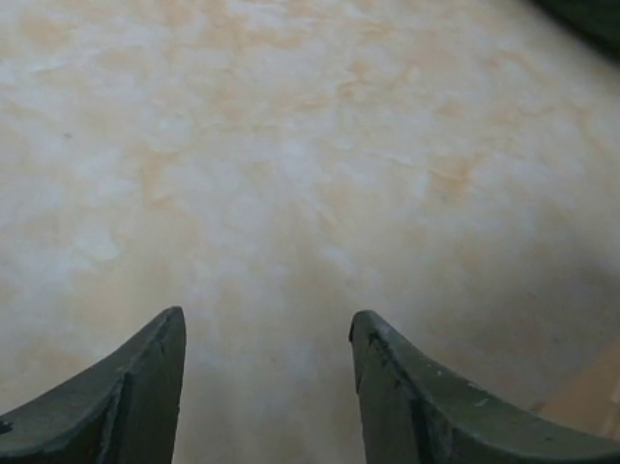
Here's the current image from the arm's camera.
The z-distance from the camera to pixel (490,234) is 14 inches.
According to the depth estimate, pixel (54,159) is 11 inches from the camera.
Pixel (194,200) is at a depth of 12 inches.
